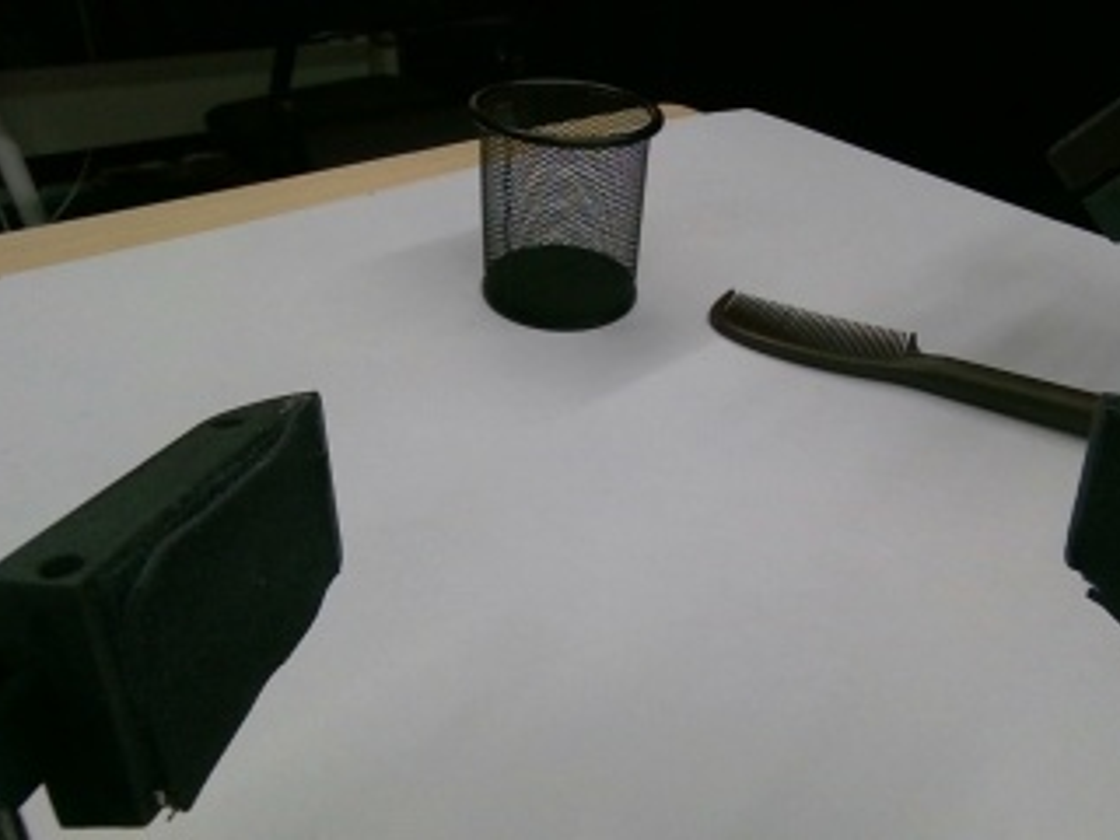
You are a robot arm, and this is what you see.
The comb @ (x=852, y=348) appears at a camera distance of 0.388 m.
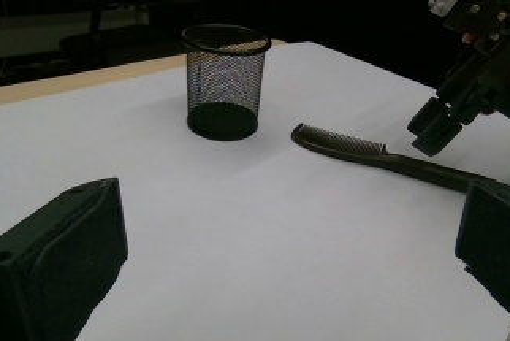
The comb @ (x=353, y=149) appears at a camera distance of 0.384 m.
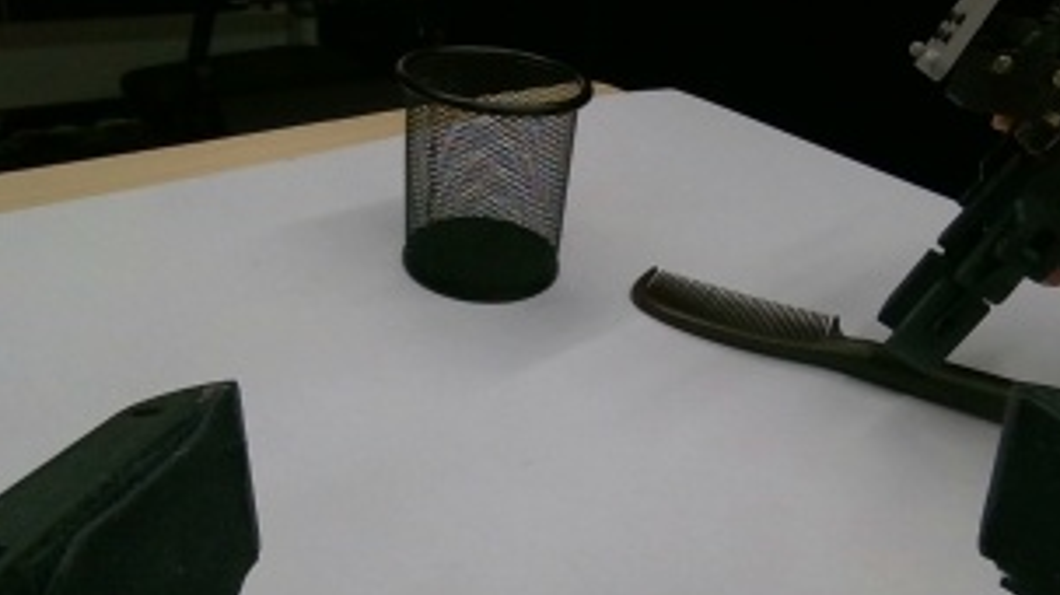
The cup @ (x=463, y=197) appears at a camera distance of 0.348 m.
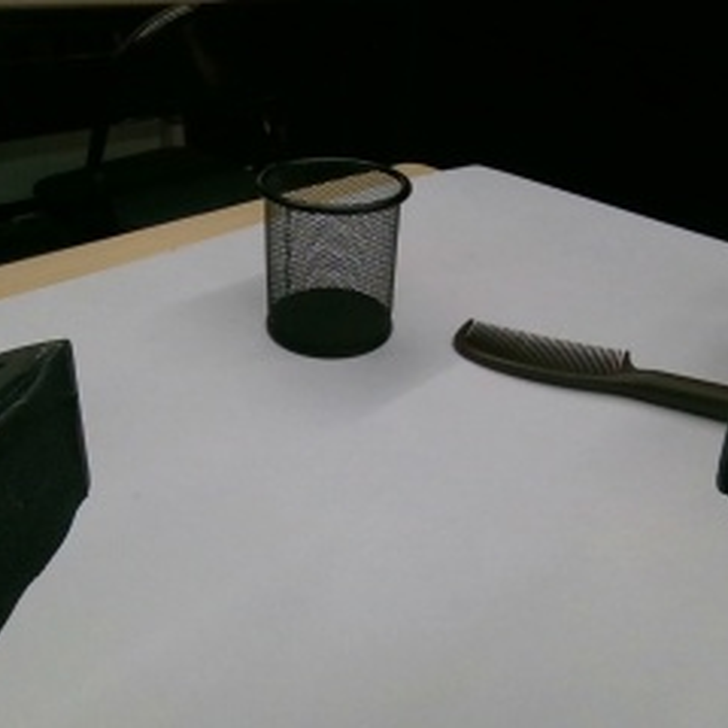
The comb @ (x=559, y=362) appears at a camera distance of 0.403 m.
